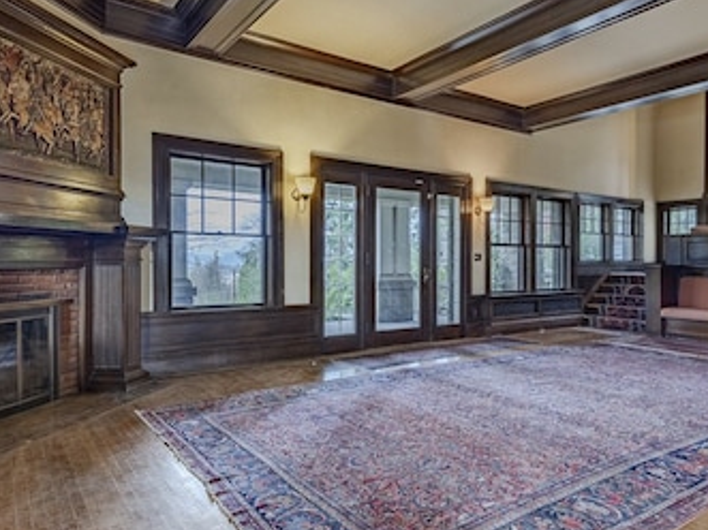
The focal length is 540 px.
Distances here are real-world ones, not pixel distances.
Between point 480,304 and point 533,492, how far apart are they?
17.2ft

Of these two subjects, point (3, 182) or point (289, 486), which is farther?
point (3, 182)

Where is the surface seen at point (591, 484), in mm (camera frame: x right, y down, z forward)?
(1217, 1114, 2701)

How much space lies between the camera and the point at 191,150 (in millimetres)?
5475

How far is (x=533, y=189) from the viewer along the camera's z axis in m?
8.44

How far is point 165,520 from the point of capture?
2.49 meters

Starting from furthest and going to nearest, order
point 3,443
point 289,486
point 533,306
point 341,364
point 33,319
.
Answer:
1. point 533,306
2. point 341,364
3. point 33,319
4. point 3,443
5. point 289,486

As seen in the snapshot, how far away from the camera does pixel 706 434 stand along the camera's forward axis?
3.41 m

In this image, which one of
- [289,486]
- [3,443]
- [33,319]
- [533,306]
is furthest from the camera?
[533,306]

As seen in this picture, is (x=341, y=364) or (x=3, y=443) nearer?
(x=3, y=443)

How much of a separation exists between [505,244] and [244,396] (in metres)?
5.09

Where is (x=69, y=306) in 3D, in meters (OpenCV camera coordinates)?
(-2.31, 0.34, 4.64)

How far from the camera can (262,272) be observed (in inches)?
237

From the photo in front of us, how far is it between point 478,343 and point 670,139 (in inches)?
262

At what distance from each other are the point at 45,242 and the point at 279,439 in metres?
2.39

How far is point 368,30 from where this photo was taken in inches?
217

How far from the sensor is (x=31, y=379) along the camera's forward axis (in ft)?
14.0

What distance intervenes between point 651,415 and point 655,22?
3.74 meters

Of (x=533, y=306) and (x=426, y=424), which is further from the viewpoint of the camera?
(x=533, y=306)

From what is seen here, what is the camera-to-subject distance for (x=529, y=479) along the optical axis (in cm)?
277

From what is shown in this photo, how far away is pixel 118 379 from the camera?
4.75 m

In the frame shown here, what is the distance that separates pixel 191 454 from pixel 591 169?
27.7 feet

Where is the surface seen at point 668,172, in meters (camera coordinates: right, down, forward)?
(6.27, -1.85, 10.38)
